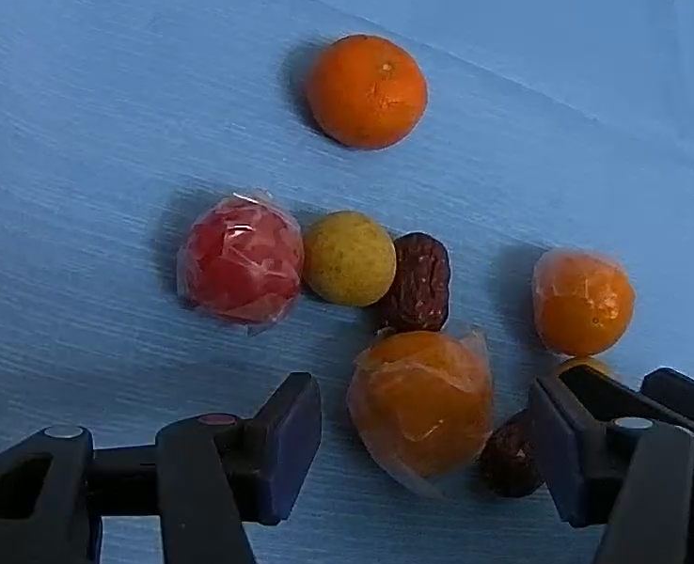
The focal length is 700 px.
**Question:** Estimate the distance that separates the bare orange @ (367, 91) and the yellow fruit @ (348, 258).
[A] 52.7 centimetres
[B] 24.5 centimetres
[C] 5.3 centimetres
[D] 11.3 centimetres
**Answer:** [C] 5.3 centimetres

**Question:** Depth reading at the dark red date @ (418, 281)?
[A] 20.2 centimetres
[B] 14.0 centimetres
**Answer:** [A] 20.2 centimetres

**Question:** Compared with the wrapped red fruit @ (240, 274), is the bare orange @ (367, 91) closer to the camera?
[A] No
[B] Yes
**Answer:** [A] No

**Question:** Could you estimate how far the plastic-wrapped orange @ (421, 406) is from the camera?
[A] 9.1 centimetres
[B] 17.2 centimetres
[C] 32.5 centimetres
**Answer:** [B] 17.2 centimetres

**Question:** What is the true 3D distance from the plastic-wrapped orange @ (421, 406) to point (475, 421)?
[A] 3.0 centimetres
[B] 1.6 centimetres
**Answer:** [B] 1.6 centimetres

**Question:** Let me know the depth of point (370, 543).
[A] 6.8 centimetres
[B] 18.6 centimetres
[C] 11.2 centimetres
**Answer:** [B] 18.6 centimetres

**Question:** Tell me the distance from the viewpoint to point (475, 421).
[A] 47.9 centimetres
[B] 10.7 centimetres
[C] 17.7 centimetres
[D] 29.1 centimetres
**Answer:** [C] 17.7 centimetres

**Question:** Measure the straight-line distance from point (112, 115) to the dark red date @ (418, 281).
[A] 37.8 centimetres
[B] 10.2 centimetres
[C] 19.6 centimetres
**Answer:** [B] 10.2 centimetres

